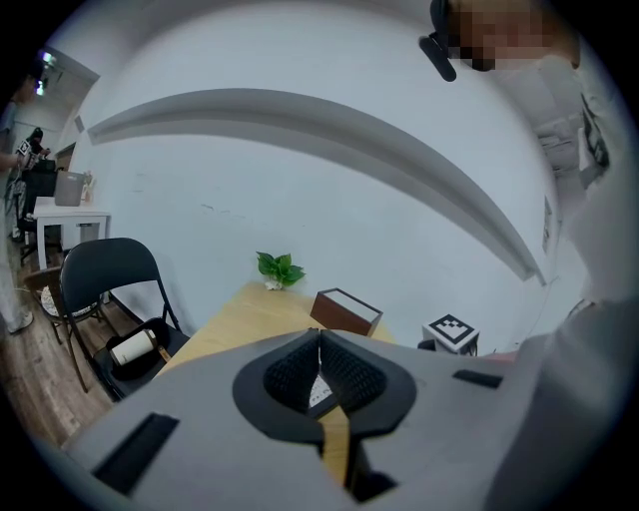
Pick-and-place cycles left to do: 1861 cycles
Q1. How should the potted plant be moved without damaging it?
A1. Hold its base, not the leaves

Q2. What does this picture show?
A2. A fisheye view past a gripper shows a wooden table by a white wall with a leafy green plant and a brown box on it, a black folding chair to the left, and people at the edges of the room.

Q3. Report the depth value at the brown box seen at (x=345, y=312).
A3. 43.3 cm

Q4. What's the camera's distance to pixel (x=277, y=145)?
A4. 56.8 cm

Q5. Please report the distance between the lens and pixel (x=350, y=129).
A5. 52.8 cm

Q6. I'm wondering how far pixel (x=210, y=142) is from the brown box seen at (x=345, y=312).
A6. 97.1 cm

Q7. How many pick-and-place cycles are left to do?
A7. 1861 cycles

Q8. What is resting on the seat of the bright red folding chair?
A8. The folding chair is black, not red, and a pale roll is among the things on its seat.

